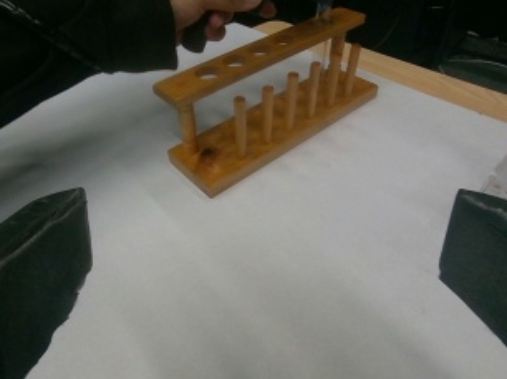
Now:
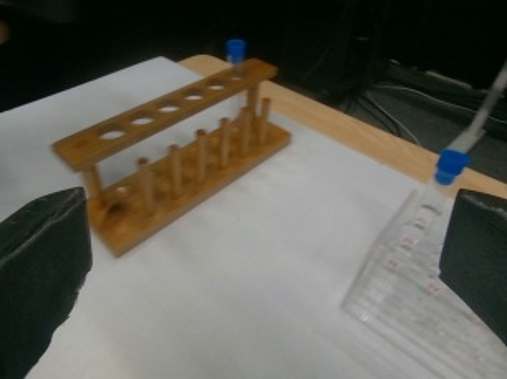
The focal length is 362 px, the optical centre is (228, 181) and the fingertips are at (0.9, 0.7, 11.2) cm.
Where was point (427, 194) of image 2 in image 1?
out of view
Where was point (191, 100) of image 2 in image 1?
[281, 45]
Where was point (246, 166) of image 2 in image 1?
[332, 116]
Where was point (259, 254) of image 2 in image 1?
[353, 197]
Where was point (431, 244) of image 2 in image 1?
out of view
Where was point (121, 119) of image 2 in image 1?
[216, 63]
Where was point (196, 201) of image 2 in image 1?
[285, 148]
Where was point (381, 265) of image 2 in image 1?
[505, 190]
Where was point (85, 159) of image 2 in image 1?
[185, 96]
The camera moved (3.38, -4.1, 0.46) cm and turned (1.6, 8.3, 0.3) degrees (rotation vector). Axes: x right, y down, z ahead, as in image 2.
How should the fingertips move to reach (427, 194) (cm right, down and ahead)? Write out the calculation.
Same point in image 1: out of view, so can't triangulate
Depth: about 25.0 cm
Right of the camera: about 13.9 cm
Down from the camera: about 0.9 cm
Offset = (right, down, depth) - fingertips = (13.9, 0.9, 25.0) - (0.9, 0.7, 11.2) = (13.0, 0.2, 13.8) cm
Is that point where the fingertips would close? no
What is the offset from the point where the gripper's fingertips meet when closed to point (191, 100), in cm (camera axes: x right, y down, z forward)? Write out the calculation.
Same point in image 1: (281, 45)
Lens distortion: small
With the camera's turn undone = (281, 45) rotated by (-1.6, -8.3, -0.3) degrees = (227, 58)
Shift in y = 58 - 100 = -42 px
Pixels from centre = 58 - 181 = -123 px
Depth = (focal length * move down - pixels from centre * move ahead) / shift = (362 * (-4.1) - (-123) * 0.46) / (-42) = (-1484.2 - (-56.58)) / (-42) = -1427.62 / (-42) = 34.0 cm
Right of the camera = (x - centre x) * depth / focal length = (191 - 228) * 34.0 / 362 = -3.5 cm
Down from the camera = (y - centre y) * depth / focal length = (100 - 181) * 34.0 / 362 = -7.6 cm
Offset = (right, down, depth) - fingertips = (-3.5, -7.6, 34.0) - (0.9, 0.7, 11.2) = (-4.4, -8.3, 22.8) cm
Is that point where the fingertips would close? no
